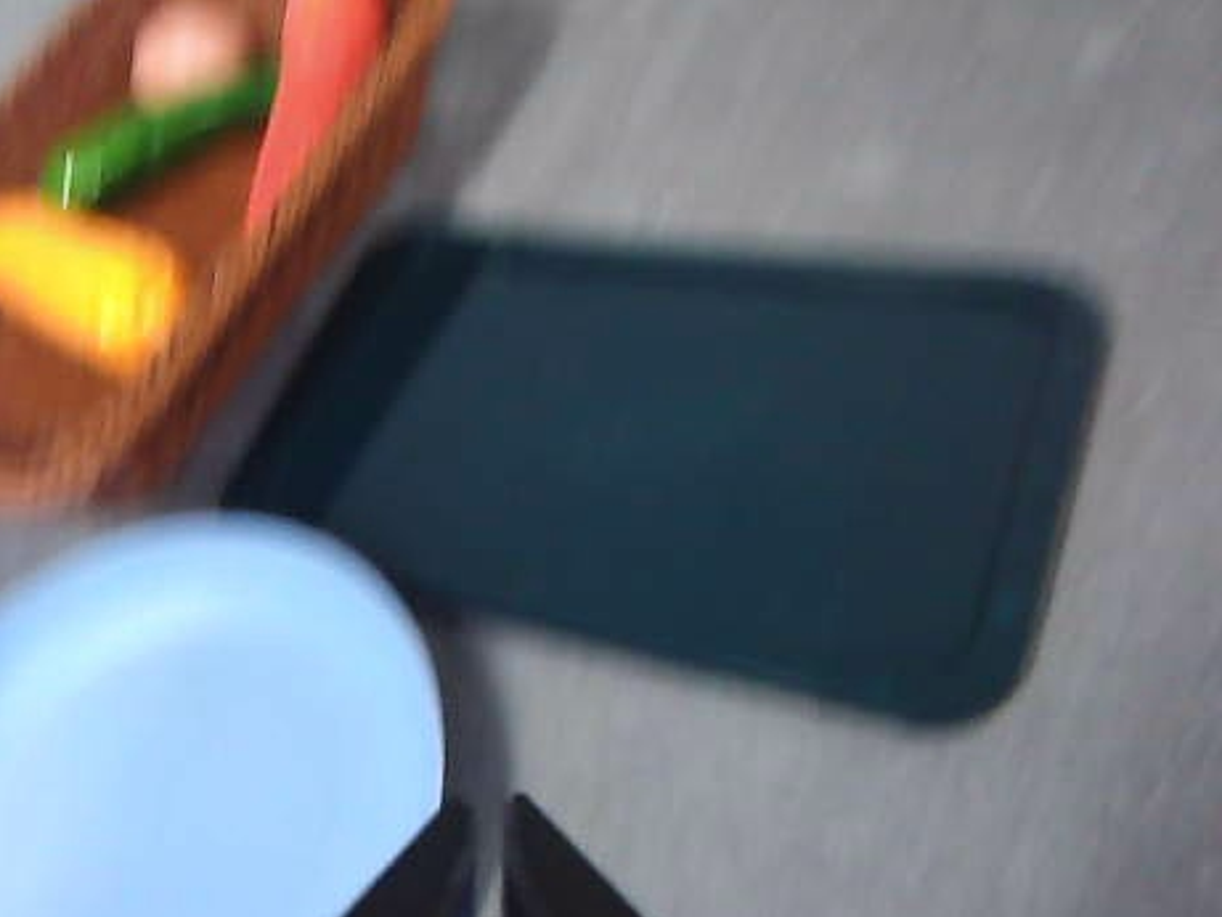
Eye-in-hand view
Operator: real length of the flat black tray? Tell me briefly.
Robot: 26.9 cm end to end.
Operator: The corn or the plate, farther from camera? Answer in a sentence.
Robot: The corn is the farther one.
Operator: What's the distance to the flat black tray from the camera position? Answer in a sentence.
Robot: The flat black tray sits about 38.0 cm away.
